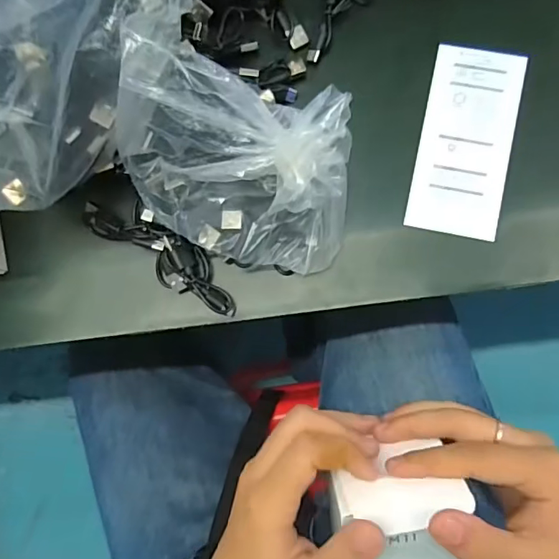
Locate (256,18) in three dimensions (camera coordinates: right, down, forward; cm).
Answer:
(-1.5, -17.2, 32.7)

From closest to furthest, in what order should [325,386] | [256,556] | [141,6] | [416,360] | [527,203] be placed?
[256,556], [141,6], [527,203], [416,360], [325,386]

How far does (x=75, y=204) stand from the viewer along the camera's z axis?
12.68 inches

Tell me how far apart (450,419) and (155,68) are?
0.247 metres

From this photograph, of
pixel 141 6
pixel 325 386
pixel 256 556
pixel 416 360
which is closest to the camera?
pixel 256 556

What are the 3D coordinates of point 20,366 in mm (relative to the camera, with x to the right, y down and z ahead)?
(-554, 186, 1048)

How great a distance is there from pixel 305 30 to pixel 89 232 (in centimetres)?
19.3

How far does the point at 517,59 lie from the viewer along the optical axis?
0.316 m

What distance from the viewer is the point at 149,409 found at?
51.6 cm

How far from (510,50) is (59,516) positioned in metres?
1.179

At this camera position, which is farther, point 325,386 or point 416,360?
point 325,386

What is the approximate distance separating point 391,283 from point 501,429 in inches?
3.98

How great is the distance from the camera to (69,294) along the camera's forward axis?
1.079 feet

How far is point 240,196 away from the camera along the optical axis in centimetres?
28.3

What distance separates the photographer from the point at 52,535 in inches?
41.80

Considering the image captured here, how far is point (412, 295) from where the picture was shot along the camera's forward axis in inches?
12.04

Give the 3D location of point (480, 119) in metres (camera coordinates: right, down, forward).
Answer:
(0.126, -0.101, 0.314)

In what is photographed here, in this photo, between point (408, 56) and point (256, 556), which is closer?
point (256, 556)

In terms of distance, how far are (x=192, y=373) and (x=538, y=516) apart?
0.424 m

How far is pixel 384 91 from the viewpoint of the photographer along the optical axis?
32.4cm

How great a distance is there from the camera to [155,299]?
0.315 meters

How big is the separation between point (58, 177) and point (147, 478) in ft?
1.034

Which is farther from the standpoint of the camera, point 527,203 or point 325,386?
point 325,386
